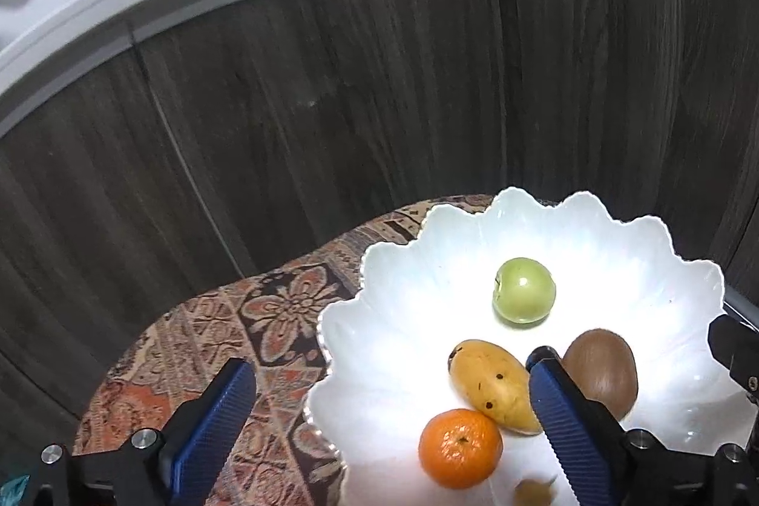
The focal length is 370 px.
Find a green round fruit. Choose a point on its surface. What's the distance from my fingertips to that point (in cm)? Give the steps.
Where the fingertips would meet: at (391, 357), depth: about 13.1 cm
Green round fruit: at (522, 290), depth: about 24.7 cm
Forward = object depth - fingertip depth = 24.7 - 13.1 = 11.6 cm
Right of the fingertips: about 9.0 cm
Down from the fingertips: about -1.4 cm
Total distance = sqrt(forward^2 + right^2 + down^2) = sqrt(11.6^2 + 9.0^2 + (-1.4)^2) = 14.7 cm
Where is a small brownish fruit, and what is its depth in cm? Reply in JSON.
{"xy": [533, 494], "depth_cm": 17.9}
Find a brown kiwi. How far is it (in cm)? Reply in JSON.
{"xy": [603, 370], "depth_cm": 17.8}
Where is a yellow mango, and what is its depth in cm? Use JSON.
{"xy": [491, 384], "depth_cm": 19.5}
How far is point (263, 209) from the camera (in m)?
0.426
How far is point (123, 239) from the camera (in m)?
0.345
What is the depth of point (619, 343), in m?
0.185
